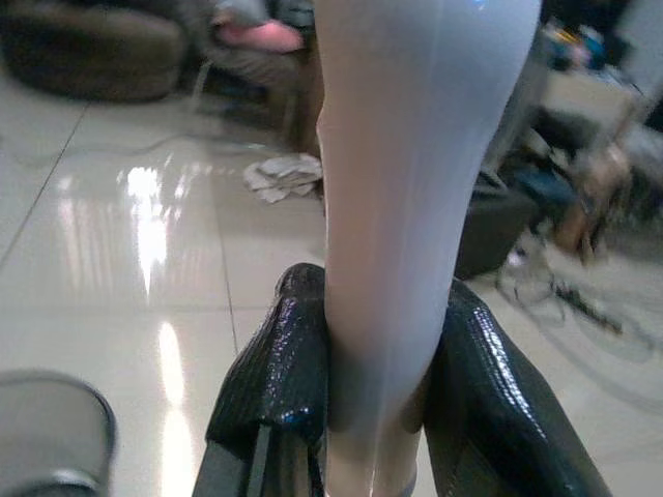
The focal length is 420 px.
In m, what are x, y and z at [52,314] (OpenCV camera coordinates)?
(-0.606, 0.134, 0.891)

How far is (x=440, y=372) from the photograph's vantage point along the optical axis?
0.067 m

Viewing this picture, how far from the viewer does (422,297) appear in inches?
2.43

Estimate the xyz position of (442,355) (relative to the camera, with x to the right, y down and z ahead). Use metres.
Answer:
(0.017, 0.017, 0.067)

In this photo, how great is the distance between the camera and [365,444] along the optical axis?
0.076 m

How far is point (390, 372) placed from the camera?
6.7cm

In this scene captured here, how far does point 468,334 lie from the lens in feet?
0.212

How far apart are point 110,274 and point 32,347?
0.237m

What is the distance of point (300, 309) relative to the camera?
0.222 feet

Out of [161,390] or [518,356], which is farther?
[161,390]

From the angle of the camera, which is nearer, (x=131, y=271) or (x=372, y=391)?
(x=372, y=391)

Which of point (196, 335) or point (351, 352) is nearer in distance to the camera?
point (351, 352)

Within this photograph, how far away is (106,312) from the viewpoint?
0.927 m

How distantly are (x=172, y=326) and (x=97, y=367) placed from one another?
0.165 m

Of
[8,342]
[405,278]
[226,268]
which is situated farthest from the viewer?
[226,268]

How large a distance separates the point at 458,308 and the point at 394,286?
0.052 feet

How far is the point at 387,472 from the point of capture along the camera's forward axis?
0.083 m

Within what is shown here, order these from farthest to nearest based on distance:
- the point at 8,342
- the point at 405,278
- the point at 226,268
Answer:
1. the point at 226,268
2. the point at 8,342
3. the point at 405,278

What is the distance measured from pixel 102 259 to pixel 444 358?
115.3 cm

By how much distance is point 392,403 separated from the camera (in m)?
0.070

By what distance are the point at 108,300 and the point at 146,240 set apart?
23.9cm

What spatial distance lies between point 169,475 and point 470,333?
0.823m

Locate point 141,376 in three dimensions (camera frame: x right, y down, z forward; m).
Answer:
(-0.388, 0.250, 0.837)
